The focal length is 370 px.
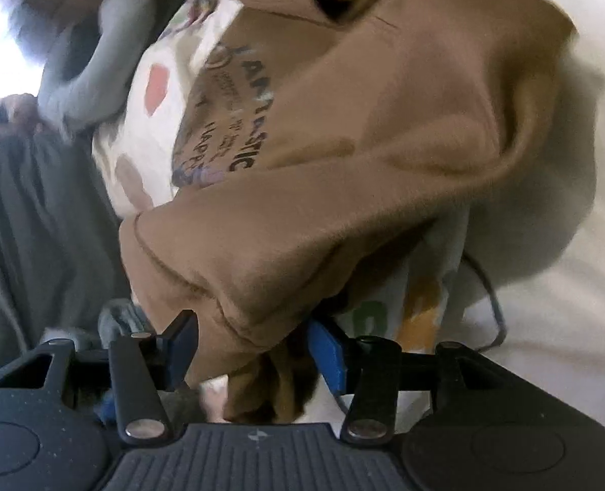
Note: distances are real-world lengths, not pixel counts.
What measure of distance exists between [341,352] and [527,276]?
0.310ft

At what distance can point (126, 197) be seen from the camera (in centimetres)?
55.5

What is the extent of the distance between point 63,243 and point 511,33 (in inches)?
26.43

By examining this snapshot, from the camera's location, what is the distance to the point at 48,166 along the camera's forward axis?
0.554 metres

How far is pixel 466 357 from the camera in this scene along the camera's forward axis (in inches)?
3.24

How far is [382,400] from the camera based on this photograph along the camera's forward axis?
67mm

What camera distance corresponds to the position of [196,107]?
0.262 m

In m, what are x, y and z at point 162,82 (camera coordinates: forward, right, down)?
(0.444, -0.183, -0.218)

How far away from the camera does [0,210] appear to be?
509 mm

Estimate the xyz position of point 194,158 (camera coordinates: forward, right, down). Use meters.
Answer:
(0.247, -0.073, -0.060)

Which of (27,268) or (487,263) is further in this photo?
(27,268)

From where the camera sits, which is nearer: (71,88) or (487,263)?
(487,263)

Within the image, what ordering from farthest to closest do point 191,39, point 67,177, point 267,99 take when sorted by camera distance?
1. point 67,177
2. point 191,39
3. point 267,99

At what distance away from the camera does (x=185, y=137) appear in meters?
0.269

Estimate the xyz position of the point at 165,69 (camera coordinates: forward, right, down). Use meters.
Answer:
(0.440, -0.178, -0.235)

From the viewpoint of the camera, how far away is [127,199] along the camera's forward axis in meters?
0.555

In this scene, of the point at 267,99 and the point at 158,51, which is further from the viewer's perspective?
the point at 158,51

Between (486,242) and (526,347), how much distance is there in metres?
0.049

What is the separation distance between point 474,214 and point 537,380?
0.078m

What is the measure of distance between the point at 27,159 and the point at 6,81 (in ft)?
0.780

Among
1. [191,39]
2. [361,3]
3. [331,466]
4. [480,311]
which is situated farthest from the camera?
[191,39]

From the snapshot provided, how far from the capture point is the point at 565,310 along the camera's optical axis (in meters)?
0.120

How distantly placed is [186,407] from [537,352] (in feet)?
1.190
